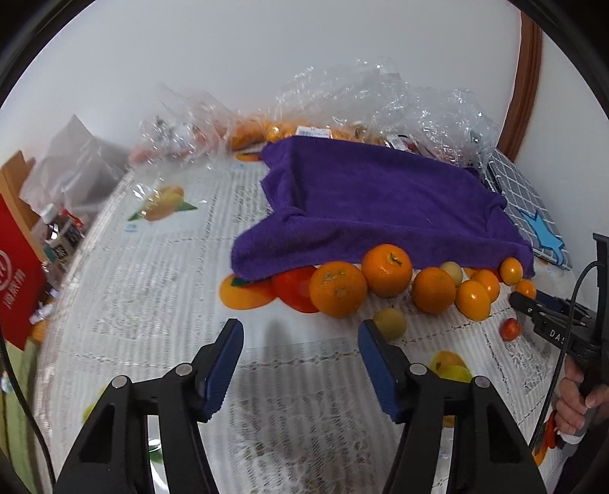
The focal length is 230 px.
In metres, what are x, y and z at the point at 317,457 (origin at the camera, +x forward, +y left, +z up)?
(0.101, -0.010, -0.113)

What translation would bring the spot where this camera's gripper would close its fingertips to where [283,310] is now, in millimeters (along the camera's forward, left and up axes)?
(38, 12, 0)

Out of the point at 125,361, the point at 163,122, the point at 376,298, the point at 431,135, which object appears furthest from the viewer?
the point at 431,135

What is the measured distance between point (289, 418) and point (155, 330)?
4.47 inches

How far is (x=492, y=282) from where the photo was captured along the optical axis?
17.3cm

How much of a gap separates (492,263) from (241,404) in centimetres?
29.9

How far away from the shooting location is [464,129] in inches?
12.45

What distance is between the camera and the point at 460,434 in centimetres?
4.8

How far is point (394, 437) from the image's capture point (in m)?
0.109

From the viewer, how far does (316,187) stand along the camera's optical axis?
277 mm

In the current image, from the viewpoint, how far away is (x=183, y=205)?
24.3 centimetres

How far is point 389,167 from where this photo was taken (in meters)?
0.334

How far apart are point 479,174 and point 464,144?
0.069 meters

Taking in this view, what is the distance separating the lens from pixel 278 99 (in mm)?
348

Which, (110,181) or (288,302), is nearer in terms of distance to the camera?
(288,302)

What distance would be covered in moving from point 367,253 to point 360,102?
36.1cm

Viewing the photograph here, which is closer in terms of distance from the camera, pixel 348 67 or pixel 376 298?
pixel 376 298

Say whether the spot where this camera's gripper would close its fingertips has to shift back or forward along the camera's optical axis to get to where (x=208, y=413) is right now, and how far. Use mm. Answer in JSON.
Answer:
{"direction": "back", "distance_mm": 68}

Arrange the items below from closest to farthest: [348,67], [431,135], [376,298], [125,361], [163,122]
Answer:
[125,361] < [376,298] < [163,122] < [348,67] < [431,135]

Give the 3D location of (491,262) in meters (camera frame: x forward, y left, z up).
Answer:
(0.213, -0.230, 0.002)

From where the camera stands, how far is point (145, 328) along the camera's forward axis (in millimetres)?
145

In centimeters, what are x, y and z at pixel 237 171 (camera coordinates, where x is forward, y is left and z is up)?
(30.0, 8.8, 12.9)

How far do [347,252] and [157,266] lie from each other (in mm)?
171

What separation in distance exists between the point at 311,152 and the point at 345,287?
0.237 meters

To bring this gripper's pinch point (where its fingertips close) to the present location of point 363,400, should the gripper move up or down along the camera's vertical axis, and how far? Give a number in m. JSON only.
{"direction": "down", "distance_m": 0.054}

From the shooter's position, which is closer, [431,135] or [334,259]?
[334,259]

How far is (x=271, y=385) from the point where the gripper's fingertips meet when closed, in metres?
0.046
